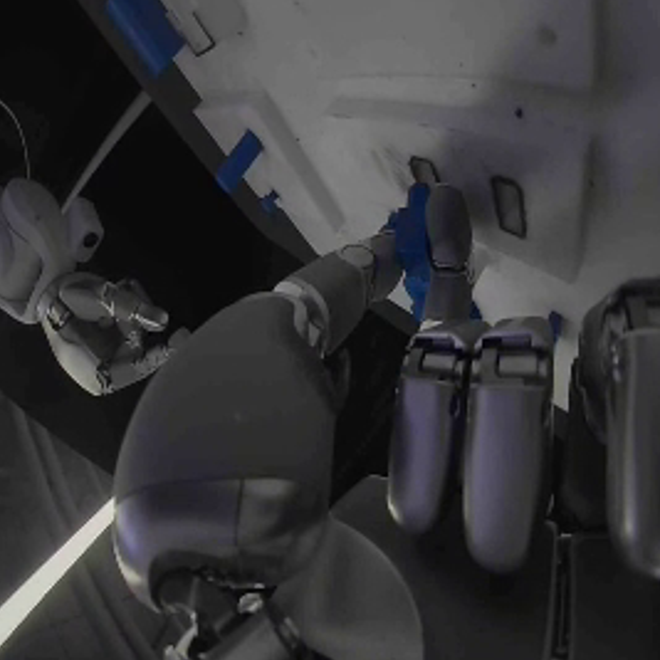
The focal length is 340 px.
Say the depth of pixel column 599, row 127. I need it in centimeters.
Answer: 6.3 cm
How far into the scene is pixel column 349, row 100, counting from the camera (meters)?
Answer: 0.135 m
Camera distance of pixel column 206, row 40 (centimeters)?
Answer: 13.4 cm
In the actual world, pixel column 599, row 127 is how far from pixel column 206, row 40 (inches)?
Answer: 6.5 in
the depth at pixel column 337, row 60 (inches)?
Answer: 4.3 in
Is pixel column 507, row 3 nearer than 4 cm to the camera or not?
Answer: no
